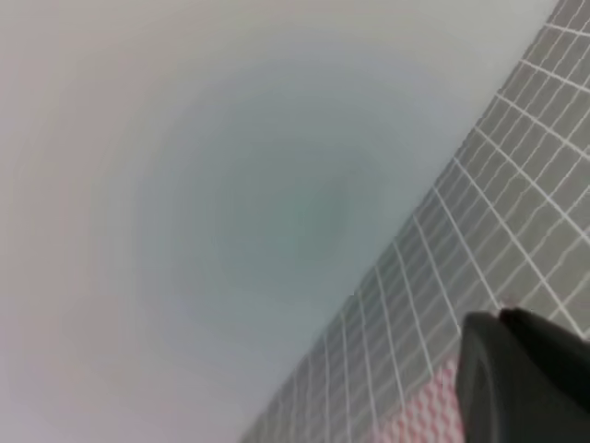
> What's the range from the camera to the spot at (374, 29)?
58.1 centimeters
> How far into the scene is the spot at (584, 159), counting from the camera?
45.7 centimeters
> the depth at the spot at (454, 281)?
55.5 centimeters
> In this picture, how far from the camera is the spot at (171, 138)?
58.7 centimeters
